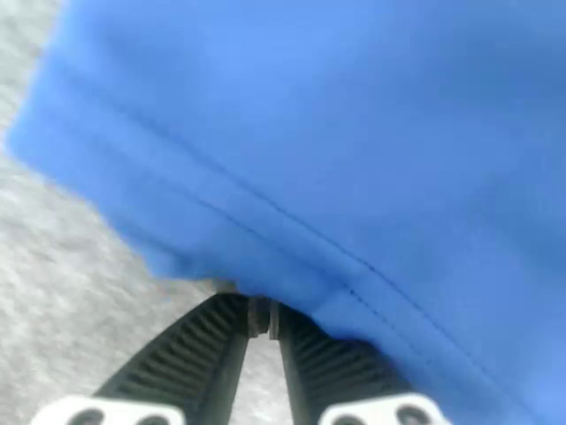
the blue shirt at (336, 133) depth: 109 millimetres
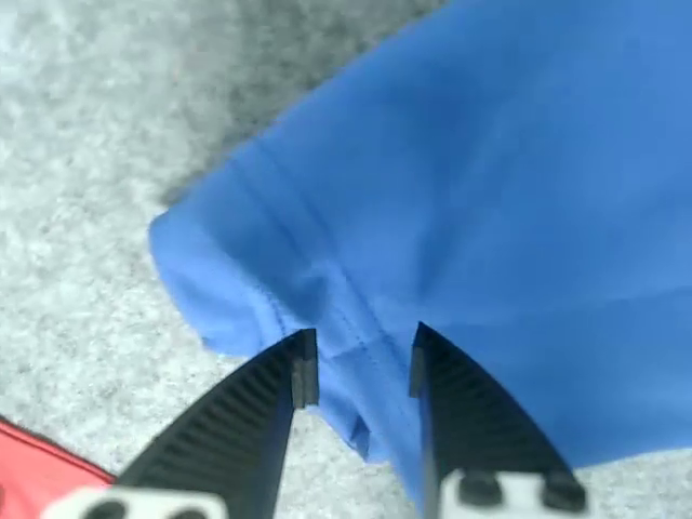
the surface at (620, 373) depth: 151 millimetres
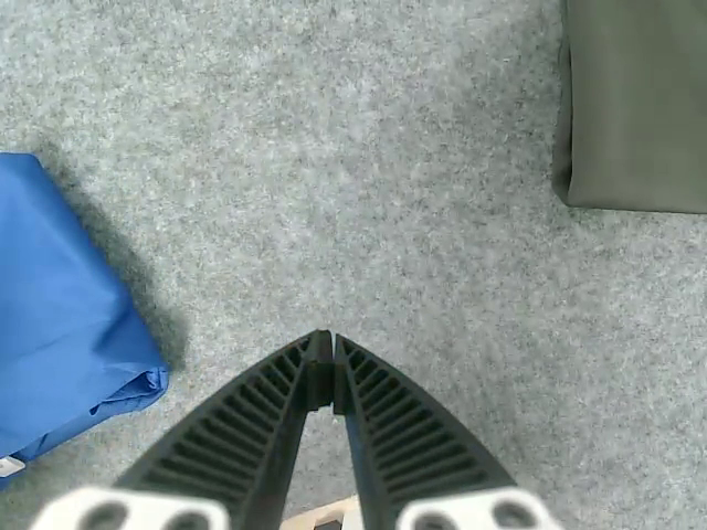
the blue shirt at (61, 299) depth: 248 millimetres
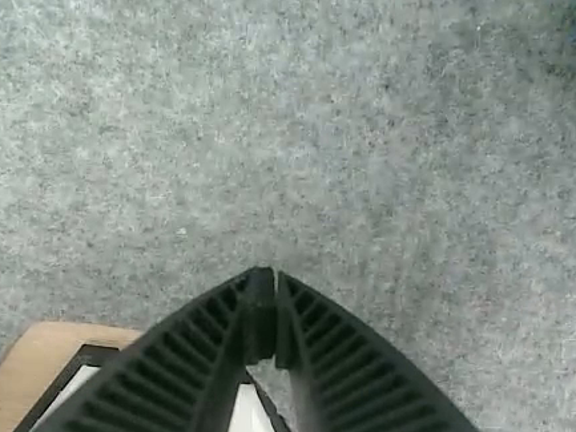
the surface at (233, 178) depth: 206 millimetres
